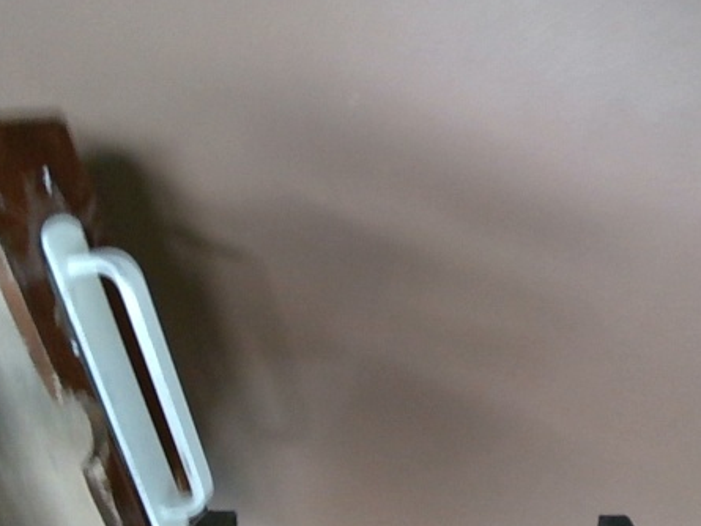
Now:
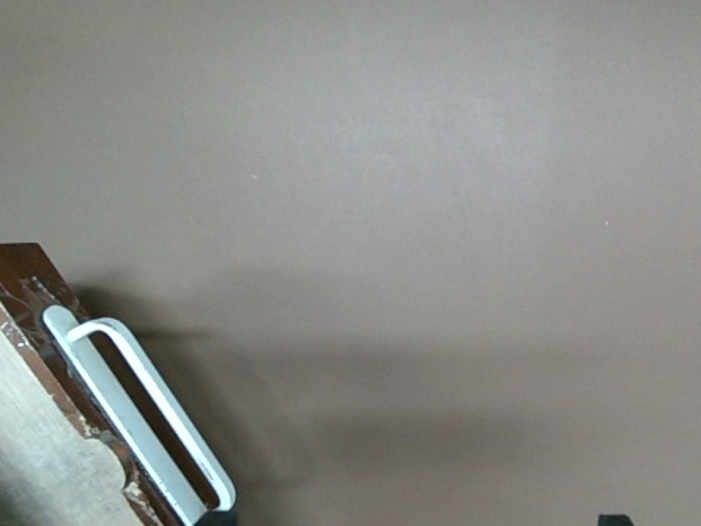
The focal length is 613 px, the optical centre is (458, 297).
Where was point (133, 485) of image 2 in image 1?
[96, 461]
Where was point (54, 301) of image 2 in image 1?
[62, 207]
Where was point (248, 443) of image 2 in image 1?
[248, 380]
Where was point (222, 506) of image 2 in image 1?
[196, 497]
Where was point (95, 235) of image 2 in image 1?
[143, 98]
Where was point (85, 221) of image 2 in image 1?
[136, 77]
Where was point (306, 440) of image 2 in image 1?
[310, 400]
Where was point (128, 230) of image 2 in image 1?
[183, 107]
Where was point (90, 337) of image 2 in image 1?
[98, 262]
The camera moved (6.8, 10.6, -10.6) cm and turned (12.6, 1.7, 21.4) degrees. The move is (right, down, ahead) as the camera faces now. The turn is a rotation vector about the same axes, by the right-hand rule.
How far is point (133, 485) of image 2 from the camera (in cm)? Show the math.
Same point in image 1: (96, 461)
Lens distortion: small
Corrected for the turn = (96, 461) rotated by (-12.6, -1.7, -21.4) degrees = (151, 766)
Parallax in y = 766 - 485 = 281 px
Pixels from centre = 766 - 297 = 469 px
Depth = (focal length · move down - pixels from centre · move ahead) / parallax = (613 · 10.6 - 469 · (-10.6)) / 281 = (6497.8 - (-4971.4)) / 281 = 11469.2 / 281 = 40.8 cm
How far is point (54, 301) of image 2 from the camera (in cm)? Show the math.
Same point in image 1: (62, 207)
Lens distortion: small
Corrected for the turn = (62, 207) rotated by (-12.6, -1.7, -21.4) degrees = (48, 499)
Parallax in y = 499 - 301 = 198 px
Pixels from centre = 499 - 297 = 202 px
Depth = (focal length · move down - pixels from centre · move ahead) / parallax = (613 · 10.6 - 202 · (-10.6)) / 198 = (6497.8 - (-2141.2)) / 198 = 8639 / 198 = 43.6 cm
